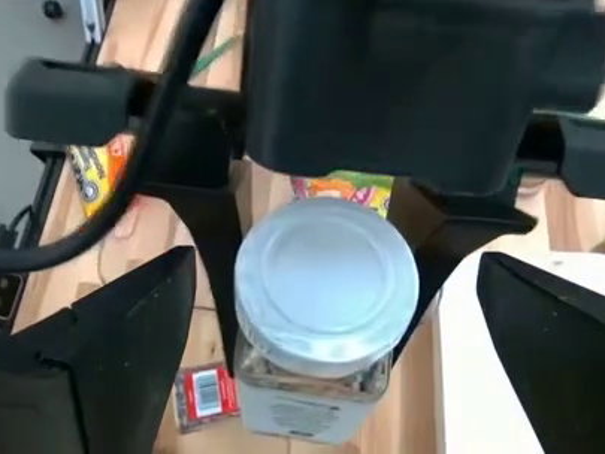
Relative to the jaws and in their own frame, the white lid at column 326, row 283 is 3 millimeters left, 5 millimeters down and 3 millimeters forward.
